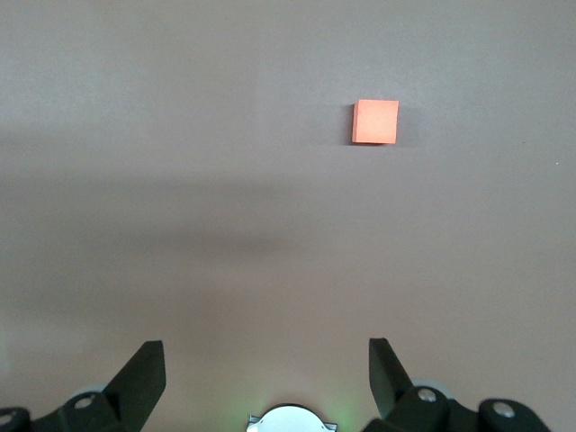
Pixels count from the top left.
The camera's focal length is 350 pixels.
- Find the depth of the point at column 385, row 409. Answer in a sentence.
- Its depth is about 124 mm.
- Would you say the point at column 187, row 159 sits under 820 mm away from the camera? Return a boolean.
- True
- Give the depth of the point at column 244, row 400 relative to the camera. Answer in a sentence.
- The depth is 731 mm.
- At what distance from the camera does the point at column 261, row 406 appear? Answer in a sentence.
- That's 733 mm.
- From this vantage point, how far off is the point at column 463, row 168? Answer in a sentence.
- It's about 581 mm away.
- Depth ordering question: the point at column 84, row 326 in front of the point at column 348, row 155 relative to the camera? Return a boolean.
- False
